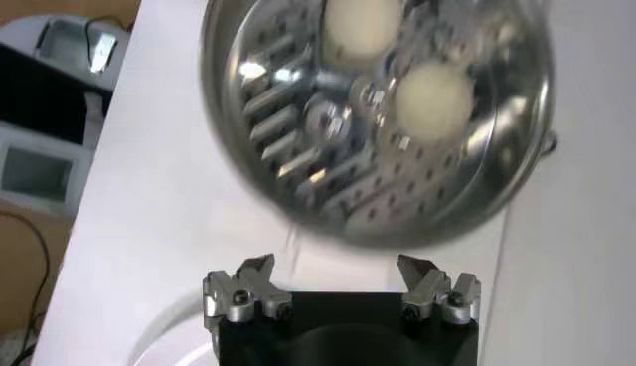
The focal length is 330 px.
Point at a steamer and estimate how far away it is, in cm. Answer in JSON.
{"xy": [299, 150], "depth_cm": 32.1}
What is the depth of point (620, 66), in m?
0.543
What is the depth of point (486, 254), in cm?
48.9
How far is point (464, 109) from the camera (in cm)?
30.1
